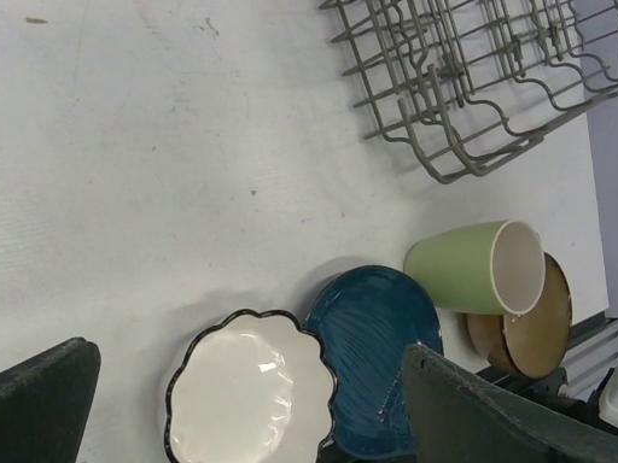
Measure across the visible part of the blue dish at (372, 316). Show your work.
True size ≈ 17.3 cm
Edges: (358, 267), (404, 454)
Size in the image = sqrt((404 - 358)^2 + (454 - 267)^2) = 193 px
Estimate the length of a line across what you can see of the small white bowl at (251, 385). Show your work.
True size ≈ 12.4 cm
Edges: (166, 407), (331, 413)
Size in the image = sqrt((331 - 166)^2 + (413 - 407)^2) = 165 px
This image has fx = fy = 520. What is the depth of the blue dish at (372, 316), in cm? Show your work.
Depth = focal length * true size / size in the image = 520 * 17.3 / 193 = 46.6 cm
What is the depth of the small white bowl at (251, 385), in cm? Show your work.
Depth = focal length * true size / size in the image = 520 * 12.4 / 165 = 39.1 cm
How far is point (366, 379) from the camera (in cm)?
45.6
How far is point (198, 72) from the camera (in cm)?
38.8
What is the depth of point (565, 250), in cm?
67.7
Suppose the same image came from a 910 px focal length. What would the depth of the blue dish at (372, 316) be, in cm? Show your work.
Depth = focal length * true size / size in the image = 910 * 17.3 / 193 = 81.6 cm
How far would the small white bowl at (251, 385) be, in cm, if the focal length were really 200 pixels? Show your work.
Depth = focal length * true size / size in the image = 200 * 12.4 / 165 = 15.0 cm
